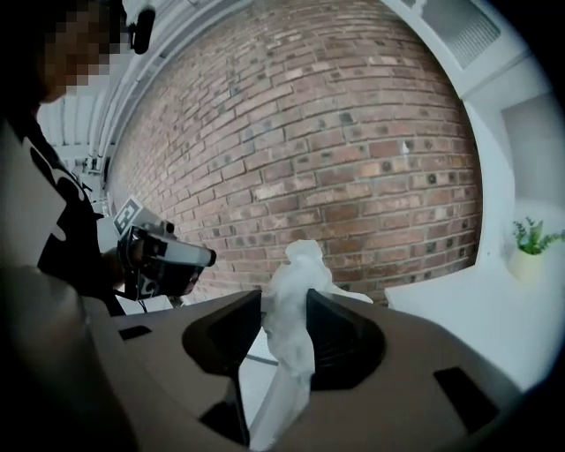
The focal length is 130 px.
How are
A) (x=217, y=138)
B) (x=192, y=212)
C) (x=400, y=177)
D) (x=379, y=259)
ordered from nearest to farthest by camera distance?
(x=400, y=177) → (x=379, y=259) → (x=217, y=138) → (x=192, y=212)

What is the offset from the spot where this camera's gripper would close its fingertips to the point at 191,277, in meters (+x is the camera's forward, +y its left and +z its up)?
(0.080, 0.145, -0.034)

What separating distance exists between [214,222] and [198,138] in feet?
1.381

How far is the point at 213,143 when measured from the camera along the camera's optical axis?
19.54 inches

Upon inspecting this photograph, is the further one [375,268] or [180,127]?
[180,127]

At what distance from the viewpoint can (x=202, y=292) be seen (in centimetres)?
77.5

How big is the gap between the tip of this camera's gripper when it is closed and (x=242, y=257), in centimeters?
51.8

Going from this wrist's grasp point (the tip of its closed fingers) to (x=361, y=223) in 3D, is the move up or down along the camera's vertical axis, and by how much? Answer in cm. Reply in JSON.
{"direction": "up", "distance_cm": 5.7}

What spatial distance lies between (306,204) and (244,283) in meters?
0.484

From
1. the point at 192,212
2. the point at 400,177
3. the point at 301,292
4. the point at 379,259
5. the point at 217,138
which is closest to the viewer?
the point at 301,292

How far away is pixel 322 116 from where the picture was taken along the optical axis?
35.8cm

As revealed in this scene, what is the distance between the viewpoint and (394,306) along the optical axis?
0.241 meters

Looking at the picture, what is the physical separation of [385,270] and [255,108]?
30.70 inches

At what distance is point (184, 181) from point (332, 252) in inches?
30.77

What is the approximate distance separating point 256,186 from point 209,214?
0.284 metres

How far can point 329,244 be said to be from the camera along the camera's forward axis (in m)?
0.452

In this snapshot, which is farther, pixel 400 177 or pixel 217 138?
pixel 217 138

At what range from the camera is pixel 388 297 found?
278 mm

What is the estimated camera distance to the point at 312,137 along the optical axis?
38.5 cm

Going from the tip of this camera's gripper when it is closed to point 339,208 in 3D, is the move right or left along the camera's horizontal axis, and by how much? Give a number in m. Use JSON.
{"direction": "right", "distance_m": 0.191}

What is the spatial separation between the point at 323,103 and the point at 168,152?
34.20 inches

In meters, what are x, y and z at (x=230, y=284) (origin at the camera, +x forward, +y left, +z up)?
(0.656, 0.281, -0.320)

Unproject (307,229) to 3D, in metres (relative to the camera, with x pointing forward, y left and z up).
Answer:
(0.464, -0.086, -0.014)

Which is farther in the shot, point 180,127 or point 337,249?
point 180,127

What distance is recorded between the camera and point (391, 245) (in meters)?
0.385

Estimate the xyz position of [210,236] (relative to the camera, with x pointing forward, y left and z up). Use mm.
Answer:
(618, 363, -55)

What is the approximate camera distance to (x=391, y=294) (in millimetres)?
280
